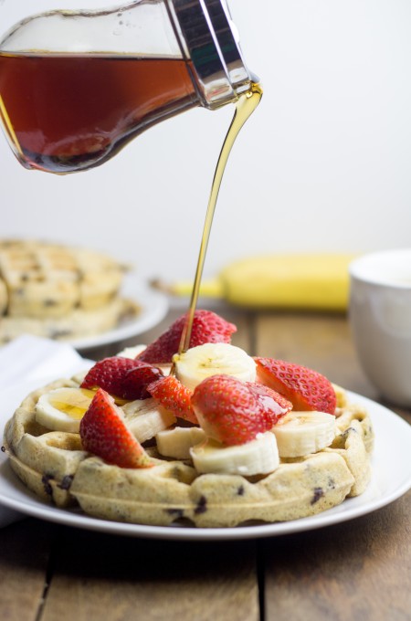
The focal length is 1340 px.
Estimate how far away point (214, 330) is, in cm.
59.2
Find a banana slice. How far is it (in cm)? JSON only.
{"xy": [237, 457], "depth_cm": 50.3}
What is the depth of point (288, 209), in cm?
100.2
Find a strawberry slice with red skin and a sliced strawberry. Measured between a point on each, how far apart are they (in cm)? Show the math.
Strawberry slice with red skin: at (236, 408), depth ~ 50.6 cm
Sliced strawberry: at (197, 337), depth ~ 58.8 cm
Difference across the image ~ 2.9 cm
Depth difference = 58.8 - 50.6 = 8.2 cm
Straight-line distance = sqrt(difference across the image**2 + depth difference**2) = sqrt(2.9**2 + 8.2**2) = 8.7 cm
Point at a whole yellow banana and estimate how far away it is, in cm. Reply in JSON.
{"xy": [281, 281], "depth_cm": 94.2}
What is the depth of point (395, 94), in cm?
97.1
